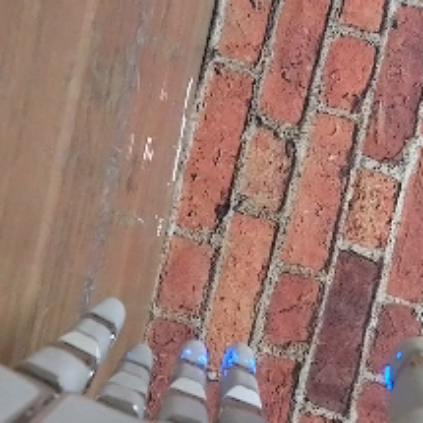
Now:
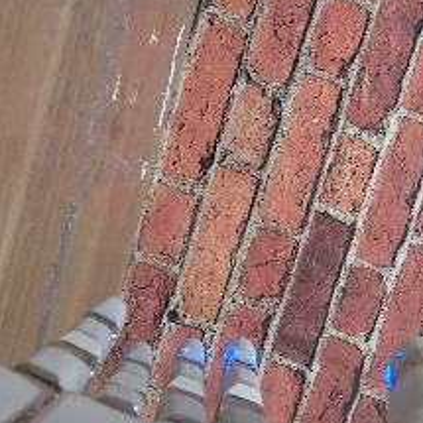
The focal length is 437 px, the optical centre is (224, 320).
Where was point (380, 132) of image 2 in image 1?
[400, 163]
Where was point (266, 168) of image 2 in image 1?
[284, 210]
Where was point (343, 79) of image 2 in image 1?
[357, 114]
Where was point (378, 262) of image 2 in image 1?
[411, 297]
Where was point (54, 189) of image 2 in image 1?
[70, 266]
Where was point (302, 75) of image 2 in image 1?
[314, 114]
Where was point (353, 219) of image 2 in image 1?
[380, 254]
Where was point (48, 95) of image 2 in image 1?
[60, 170]
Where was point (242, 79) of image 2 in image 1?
[253, 124]
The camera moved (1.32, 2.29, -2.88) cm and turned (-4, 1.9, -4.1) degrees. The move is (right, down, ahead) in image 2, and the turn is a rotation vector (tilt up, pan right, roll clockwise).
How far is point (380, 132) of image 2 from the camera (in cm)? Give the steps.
Same point in image 1: (400, 163)
Lens distortion: small, but non-square pixels can throw off triangulation
Depth ≈ 57.0 cm
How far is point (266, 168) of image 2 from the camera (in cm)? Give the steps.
Same point in image 1: (284, 210)
Lens distortion: small, but non-square pixels can throw off triangulation
Depth ≈ 56.5 cm
